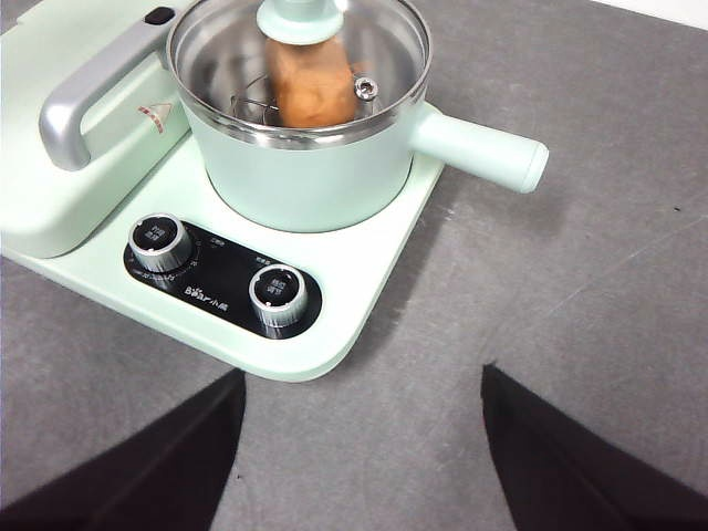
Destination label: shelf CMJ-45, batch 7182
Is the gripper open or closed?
The gripper is open.
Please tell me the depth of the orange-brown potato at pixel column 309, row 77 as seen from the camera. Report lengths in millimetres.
302 mm
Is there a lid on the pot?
Yes, there is a clear lid on the pot.
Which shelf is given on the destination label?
The label gives shelf CMJ-45.
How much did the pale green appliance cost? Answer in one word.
Unknown
